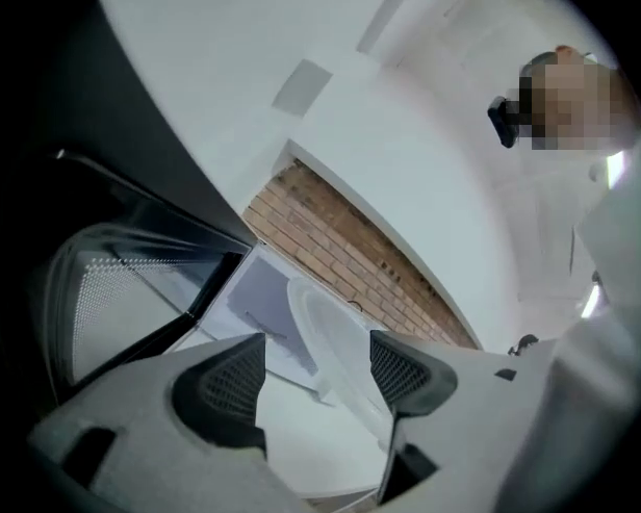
> In this picture, how far from the camera is the spot at (374, 305)? Reply in plain English.
The depth is 31.6 inches.
> Which of the two, the spot at (399, 191) or the spot at (295, 124), is further from the camera? Reply in plain English.
The spot at (399, 191) sits farther back.
> Tell me how far into the scene the spot at (276, 343) sits, measured from the camera. Reply in plain English.
Around 16.1 inches.
> Tell me the distance from the camera to the spot at (307, 174). Reply in plain English.
Its depth is about 28.3 inches.
> Is the spot at (225, 279) nearer the camera than the spot at (281, 136), or is it the reverse? Reply in plain English.
The spot at (225, 279) is closer to the camera.
> how far is the spot at (276, 343) from the spot at (281, 136) in real life
Reply in plain English.
~28.1 inches
